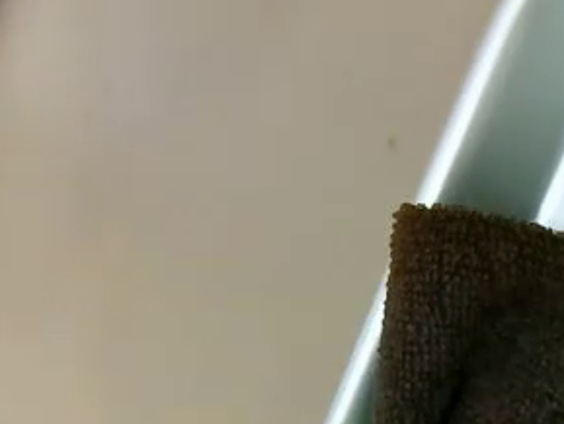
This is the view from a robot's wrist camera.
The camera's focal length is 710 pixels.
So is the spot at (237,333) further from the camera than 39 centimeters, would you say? No
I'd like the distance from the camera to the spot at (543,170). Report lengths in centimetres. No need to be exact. Roughly 15 centimeters
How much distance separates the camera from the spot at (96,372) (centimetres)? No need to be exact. Roughly 25 centimeters
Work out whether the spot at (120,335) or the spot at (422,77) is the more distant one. The spot at (120,335)
